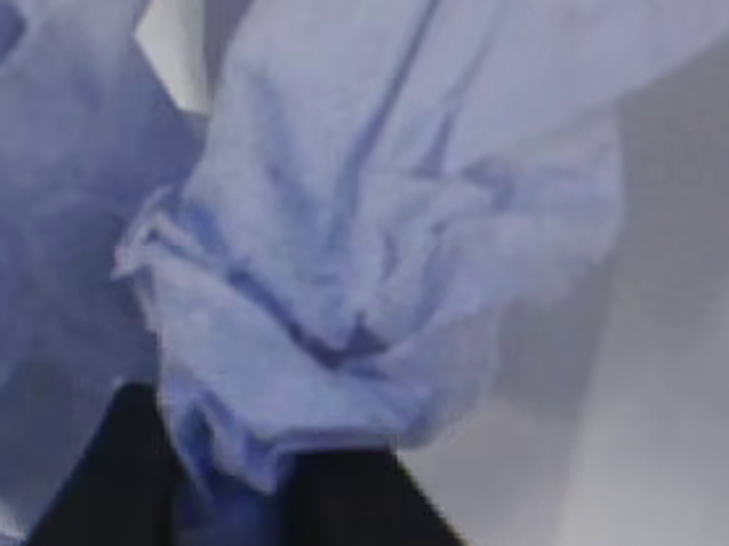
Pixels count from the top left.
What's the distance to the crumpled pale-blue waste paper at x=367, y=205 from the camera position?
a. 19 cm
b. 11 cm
b
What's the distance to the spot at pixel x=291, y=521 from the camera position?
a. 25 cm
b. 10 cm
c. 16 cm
b
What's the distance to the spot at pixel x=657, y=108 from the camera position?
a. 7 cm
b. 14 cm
b
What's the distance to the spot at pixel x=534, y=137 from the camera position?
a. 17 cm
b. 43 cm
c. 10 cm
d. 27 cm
c
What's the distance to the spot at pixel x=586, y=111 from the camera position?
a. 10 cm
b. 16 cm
a
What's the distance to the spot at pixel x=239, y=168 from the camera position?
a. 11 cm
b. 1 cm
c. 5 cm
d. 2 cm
a
